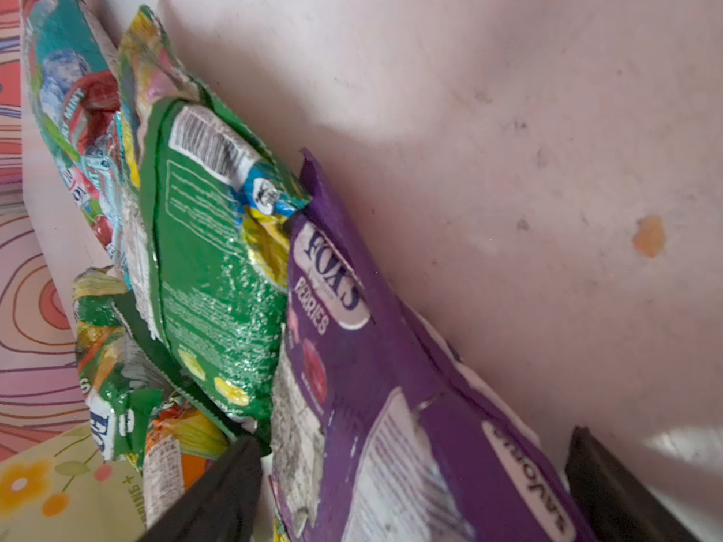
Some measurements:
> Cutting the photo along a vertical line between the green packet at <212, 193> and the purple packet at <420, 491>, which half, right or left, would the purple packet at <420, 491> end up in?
right
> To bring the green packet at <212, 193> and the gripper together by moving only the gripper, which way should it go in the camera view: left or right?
left
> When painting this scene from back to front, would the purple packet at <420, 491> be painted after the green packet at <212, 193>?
yes
